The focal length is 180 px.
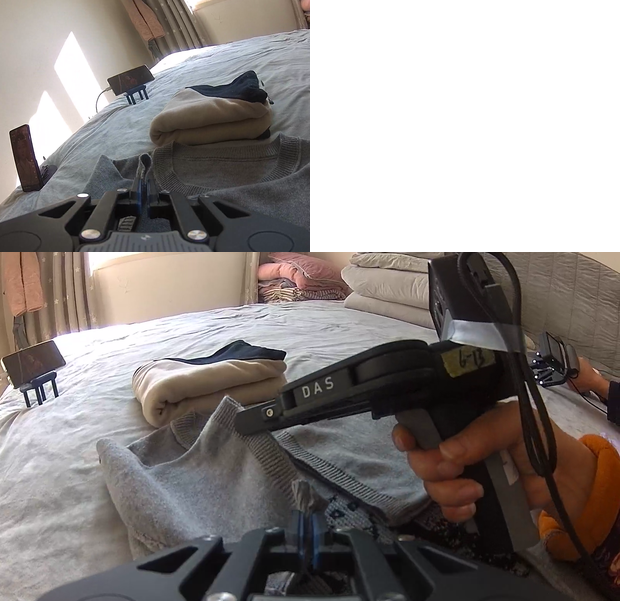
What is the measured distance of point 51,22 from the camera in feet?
3.811

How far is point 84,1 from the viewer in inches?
59.22

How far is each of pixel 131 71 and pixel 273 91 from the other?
508 mm

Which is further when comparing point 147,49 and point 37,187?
point 147,49

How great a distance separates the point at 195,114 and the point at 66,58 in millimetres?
1415

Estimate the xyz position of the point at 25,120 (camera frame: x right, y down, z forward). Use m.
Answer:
(-0.832, -0.054, 0.958)

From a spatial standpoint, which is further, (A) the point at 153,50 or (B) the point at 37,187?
(A) the point at 153,50

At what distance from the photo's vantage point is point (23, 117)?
0.945 metres

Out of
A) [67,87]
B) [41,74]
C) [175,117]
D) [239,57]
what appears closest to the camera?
[175,117]

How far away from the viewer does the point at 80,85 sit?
1.397 metres

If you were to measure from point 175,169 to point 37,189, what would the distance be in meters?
0.349

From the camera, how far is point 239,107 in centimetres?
21.2

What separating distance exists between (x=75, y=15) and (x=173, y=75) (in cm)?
133.9

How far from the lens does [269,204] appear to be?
0.126 m

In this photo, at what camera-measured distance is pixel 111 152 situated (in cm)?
35.9

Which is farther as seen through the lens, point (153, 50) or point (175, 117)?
point (153, 50)

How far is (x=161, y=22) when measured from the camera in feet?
6.579

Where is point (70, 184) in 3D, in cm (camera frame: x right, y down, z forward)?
(-16.2, 11.1, 30.7)

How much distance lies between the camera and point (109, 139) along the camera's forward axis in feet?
1.373

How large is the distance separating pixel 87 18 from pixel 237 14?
170.1 cm

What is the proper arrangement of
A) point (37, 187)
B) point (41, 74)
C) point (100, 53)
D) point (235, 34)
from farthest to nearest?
1. point (235, 34)
2. point (100, 53)
3. point (41, 74)
4. point (37, 187)

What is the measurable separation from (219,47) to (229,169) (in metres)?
1.114

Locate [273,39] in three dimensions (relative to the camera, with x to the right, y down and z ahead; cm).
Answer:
(68.6, -51.0, 78.7)
